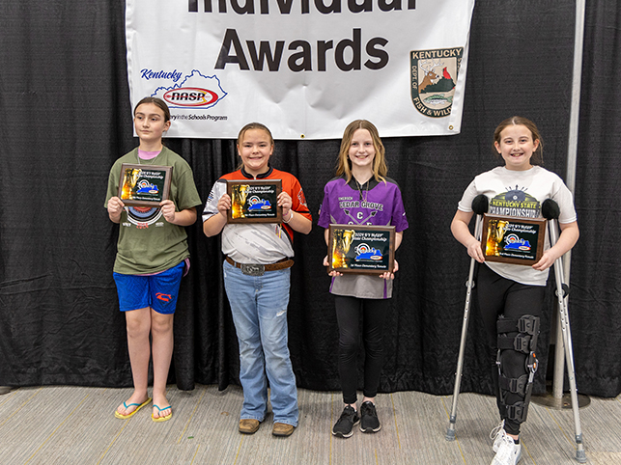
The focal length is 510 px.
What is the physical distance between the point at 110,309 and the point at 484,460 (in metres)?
2.29

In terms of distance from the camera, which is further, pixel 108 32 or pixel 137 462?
pixel 108 32

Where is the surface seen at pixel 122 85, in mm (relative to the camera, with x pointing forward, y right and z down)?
(3017, -1110, -871)

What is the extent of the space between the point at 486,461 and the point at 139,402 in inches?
74.7

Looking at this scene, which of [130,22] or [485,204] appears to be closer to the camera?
[485,204]

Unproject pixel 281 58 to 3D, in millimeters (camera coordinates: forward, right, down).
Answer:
(2849, -163, -987)

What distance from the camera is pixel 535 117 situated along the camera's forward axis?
278 centimetres

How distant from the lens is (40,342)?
10.7 feet

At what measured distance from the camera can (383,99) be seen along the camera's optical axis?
2.82 meters

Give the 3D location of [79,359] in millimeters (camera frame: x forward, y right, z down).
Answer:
(3255, -1443, 794)

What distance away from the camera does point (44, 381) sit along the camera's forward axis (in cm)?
328

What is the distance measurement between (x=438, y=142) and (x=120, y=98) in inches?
74.4

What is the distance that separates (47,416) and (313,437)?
4.96 feet

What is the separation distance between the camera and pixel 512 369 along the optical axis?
2.29 metres

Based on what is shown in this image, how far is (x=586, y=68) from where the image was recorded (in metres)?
2.74

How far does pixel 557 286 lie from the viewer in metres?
2.35

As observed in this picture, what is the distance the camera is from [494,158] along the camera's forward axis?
9.32 ft

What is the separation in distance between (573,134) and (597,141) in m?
0.20

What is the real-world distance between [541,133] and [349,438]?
6.43 feet

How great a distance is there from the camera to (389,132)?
284 centimetres

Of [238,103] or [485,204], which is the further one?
[238,103]
